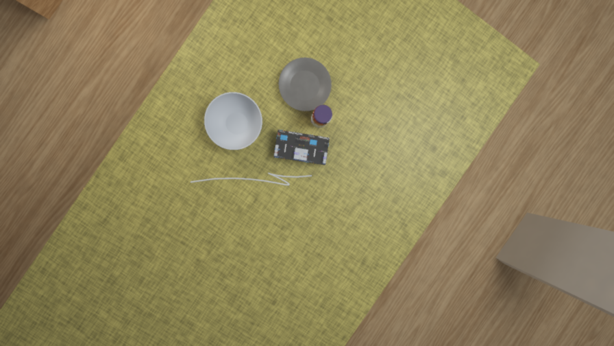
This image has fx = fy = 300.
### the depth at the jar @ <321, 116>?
About 0.945 m

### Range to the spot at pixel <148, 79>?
About 1.658 m

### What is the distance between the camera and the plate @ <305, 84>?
About 1.057 m

